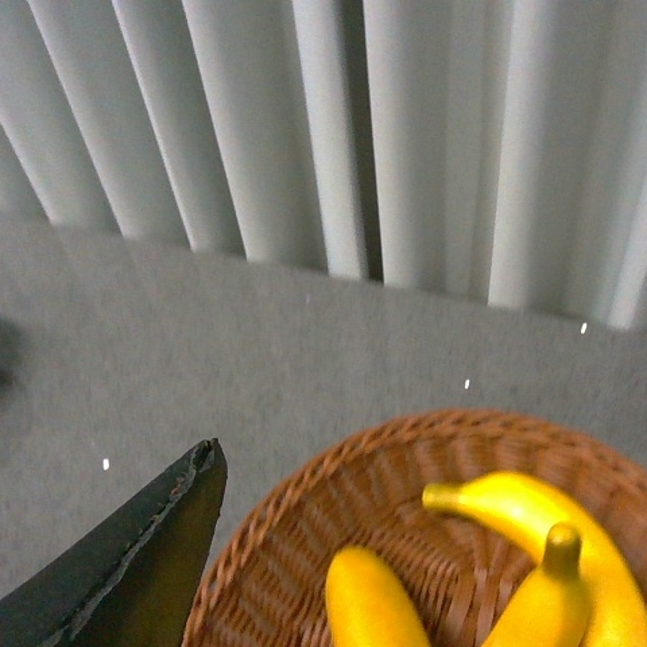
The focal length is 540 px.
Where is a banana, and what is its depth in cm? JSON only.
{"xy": [547, 612], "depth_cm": 23.2}
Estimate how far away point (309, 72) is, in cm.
46.9
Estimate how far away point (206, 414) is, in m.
0.431
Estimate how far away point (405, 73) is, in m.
0.435
